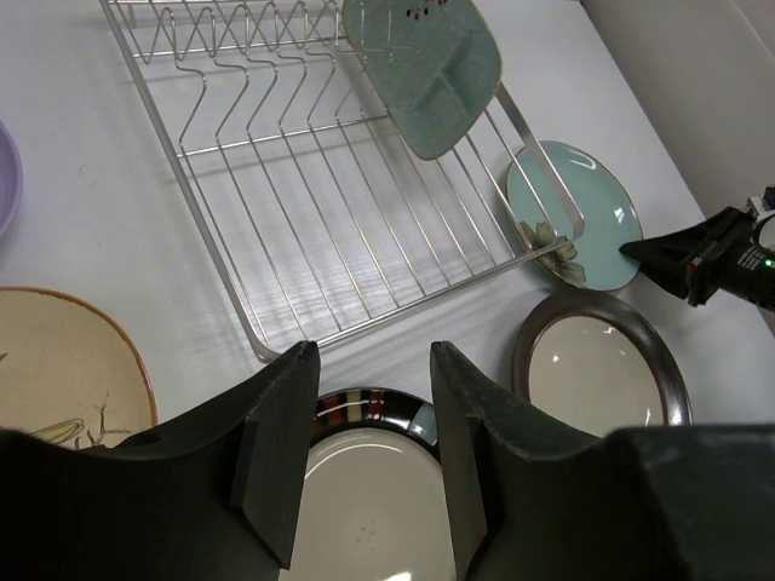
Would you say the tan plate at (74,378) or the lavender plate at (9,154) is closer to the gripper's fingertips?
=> tan plate
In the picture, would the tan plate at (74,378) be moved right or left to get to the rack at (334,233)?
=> right
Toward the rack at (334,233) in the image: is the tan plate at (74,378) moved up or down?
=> up
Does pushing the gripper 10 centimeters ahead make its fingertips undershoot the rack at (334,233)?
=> Yes
